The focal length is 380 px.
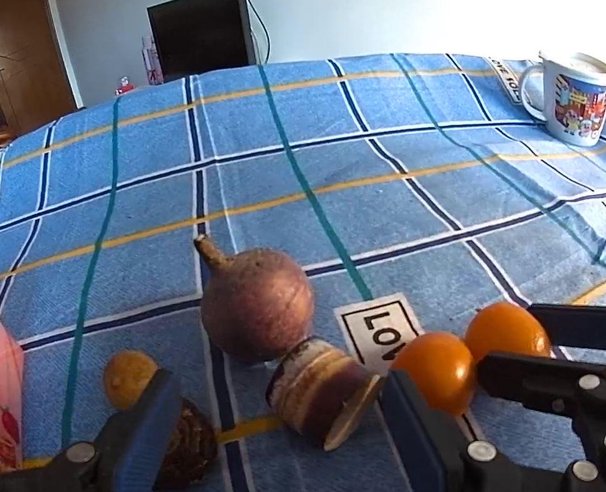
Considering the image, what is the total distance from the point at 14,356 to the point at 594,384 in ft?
0.848

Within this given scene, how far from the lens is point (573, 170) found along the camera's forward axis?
297 mm

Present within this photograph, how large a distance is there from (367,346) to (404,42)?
1.300 metres

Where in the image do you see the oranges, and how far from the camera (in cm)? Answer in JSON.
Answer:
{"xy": [438, 370], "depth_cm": 12.2}

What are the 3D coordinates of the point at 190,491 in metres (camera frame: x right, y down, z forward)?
(-0.041, 0.091, 0.116)

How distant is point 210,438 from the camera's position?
4.88 inches

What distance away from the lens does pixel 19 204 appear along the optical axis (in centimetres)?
29.5

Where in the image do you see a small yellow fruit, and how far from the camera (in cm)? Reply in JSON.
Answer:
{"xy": [129, 378], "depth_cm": 13.5}

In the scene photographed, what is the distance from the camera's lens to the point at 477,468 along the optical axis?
6.5 centimetres

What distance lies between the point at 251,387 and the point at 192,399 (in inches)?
1.05

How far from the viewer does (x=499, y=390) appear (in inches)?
4.77

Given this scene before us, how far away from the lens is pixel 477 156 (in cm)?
30.6

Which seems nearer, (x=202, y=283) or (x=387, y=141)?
(x=202, y=283)

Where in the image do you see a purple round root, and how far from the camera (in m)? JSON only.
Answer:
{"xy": [257, 311], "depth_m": 0.142}

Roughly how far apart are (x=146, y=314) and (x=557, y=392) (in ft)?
0.630

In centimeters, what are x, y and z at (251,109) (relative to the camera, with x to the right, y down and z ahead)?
(-4.8, -13.3, 35.1)

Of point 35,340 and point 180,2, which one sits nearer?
point 35,340

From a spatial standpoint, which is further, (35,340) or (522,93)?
(522,93)

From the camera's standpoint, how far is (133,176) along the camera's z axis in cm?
31.1

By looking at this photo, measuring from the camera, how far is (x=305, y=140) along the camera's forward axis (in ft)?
1.108
